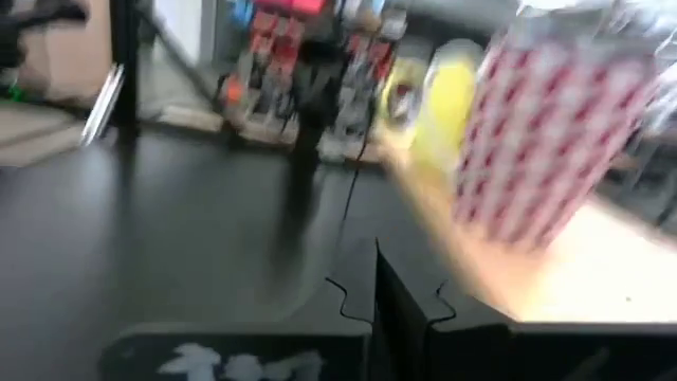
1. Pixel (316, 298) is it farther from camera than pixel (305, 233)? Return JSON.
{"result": false}
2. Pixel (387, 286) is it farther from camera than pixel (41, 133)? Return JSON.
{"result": false}
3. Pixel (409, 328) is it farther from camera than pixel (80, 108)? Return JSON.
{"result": false}
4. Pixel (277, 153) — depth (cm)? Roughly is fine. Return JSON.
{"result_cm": 72}
